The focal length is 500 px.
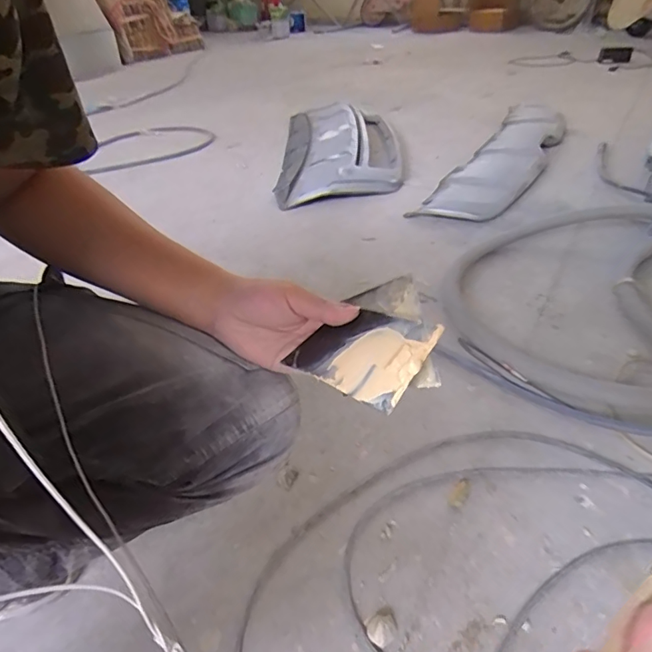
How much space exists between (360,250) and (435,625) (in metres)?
0.812

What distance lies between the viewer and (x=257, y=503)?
63.5cm

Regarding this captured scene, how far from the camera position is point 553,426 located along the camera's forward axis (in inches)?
27.40

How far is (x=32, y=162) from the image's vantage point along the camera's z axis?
1.237 feet

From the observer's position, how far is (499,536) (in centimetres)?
57.9

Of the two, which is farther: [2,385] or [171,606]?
[171,606]

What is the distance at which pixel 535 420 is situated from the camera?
2.315ft

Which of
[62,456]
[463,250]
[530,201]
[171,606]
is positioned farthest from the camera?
[530,201]

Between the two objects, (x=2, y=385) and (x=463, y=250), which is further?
(x=463, y=250)

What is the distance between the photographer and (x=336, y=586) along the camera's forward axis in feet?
1.787

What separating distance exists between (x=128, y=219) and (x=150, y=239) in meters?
0.027

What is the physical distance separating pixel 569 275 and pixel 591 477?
1.537 ft

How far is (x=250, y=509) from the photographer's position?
62.9cm

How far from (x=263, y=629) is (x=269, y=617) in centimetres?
1.2

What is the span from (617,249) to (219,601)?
979 mm

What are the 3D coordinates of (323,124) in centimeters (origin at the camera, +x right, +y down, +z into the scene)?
(-0.8, -71.3, 175.5)

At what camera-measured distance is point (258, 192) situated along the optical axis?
141.0 centimetres

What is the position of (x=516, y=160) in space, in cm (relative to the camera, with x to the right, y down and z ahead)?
(53.3, -46.4, 139.0)

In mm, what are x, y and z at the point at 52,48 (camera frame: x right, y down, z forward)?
(-178, -181, 323)

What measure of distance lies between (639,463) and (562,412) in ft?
0.359

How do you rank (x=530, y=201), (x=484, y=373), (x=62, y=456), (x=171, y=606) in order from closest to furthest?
1. (x=62, y=456)
2. (x=171, y=606)
3. (x=484, y=373)
4. (x=530, y=201)

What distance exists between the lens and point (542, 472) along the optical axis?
25.34 inches

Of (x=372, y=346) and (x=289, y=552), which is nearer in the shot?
(x=372, y=346)
